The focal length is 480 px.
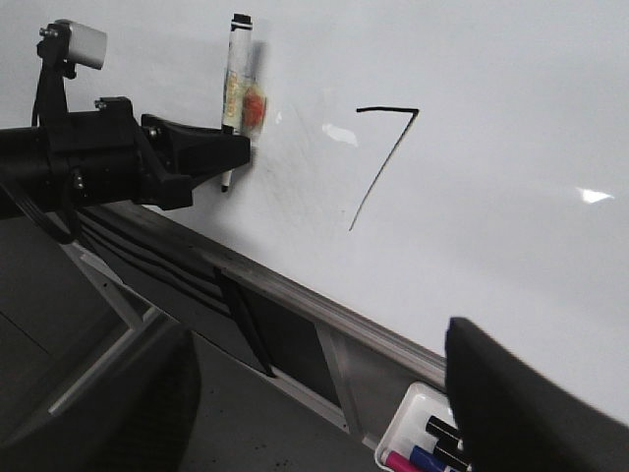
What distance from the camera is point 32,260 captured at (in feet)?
3.683

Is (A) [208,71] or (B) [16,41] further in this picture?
(B) [16,41]

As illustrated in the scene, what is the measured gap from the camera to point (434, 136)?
1.007ft

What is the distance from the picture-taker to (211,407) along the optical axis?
4.207 ft

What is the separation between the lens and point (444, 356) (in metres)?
0.109

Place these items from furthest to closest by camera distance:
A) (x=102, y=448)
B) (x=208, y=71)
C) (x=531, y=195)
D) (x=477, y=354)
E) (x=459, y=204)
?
(x=208, y=71) > (x=459, y=204) > (x=531, y=195) > (x=477, y=354) > (x=102, y=448)

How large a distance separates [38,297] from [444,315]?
45.34 inches

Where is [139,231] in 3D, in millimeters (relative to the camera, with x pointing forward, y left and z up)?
(495, 184, -6)

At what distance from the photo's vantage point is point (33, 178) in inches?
11.32

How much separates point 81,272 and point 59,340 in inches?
7.85

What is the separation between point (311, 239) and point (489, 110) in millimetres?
156

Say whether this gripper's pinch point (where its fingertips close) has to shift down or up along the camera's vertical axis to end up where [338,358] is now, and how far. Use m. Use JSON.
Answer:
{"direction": "down", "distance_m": 0.117}

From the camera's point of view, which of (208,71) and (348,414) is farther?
(348,414)

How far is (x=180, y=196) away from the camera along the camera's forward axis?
0.984 feet

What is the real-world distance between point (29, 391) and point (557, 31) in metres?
1.420

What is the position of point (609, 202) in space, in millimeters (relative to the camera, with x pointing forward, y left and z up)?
(258, -155, 13)

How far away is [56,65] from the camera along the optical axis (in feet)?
0.941

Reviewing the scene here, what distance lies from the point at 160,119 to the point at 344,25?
14.3 centimetres

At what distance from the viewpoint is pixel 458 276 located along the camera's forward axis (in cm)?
30.7

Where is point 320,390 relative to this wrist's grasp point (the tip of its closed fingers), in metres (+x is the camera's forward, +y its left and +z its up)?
(0.592, -0.003, -0.210)

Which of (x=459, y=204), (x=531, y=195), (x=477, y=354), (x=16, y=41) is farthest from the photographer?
(x=16, y=41)

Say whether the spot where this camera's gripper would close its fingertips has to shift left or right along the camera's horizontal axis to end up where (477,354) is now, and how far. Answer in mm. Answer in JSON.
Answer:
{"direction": "right", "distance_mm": 30}

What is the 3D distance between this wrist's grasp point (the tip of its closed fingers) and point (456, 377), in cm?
3.2

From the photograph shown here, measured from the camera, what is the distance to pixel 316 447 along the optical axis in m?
1.159

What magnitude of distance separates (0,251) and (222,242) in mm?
884

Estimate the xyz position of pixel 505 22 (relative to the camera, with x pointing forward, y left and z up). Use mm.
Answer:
(278, -107, 117)

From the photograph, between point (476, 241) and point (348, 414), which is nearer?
point (476, 241)
